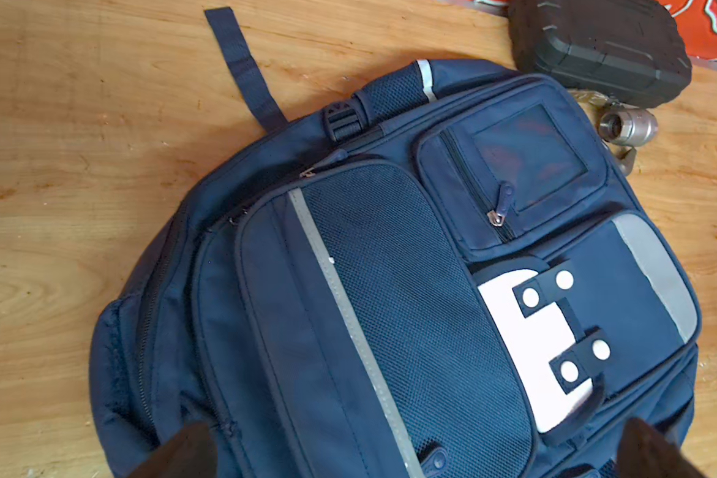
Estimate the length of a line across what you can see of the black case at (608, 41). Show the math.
Real size ≈ 25.6 cm
Edge pixels: (509, 6), (690, 70)
Apparent size = sqrt((690 - 509)^2 + (70 - 6)^2) = 192 px
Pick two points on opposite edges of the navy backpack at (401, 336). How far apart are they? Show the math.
Real size ≈ 44.3 cm
Edge pixels: (127, 281), (692, 395)
Apparent size = sqrt((692 - 127)^2 + (395 - 281)^2) = 576 px
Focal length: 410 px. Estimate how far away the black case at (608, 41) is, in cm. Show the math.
Depth = focal length * real size / apparent size = 410 * 25.6 / 192 = 54.7 cm
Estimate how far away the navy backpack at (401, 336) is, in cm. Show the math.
Depth = focal length * real size / apparent size = 410 * 44.3 / 576 = 31.5 cm
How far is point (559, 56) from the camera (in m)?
0.48
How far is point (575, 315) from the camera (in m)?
0.35
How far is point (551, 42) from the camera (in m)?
0.47
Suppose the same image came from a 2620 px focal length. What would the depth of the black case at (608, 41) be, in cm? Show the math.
Depth = focal length * real size / apparent size = 2620 * 25.6 / 192 = 349.3 cm
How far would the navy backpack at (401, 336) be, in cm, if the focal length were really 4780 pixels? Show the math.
Depth = focal length * real size / apparent size = 4780 * 44.3 / 576 = 367.6 cm
